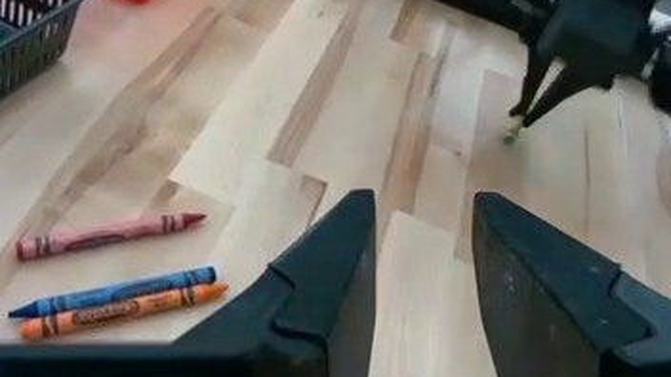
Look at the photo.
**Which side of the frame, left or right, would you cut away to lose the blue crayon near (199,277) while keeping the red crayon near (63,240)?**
Right.

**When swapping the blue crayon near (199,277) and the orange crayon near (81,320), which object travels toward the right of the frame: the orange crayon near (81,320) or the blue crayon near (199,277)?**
The orange crayon.

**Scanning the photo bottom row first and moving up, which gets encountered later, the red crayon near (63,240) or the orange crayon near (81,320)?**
The red crayon.

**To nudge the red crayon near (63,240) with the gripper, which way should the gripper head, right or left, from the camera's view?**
Left.

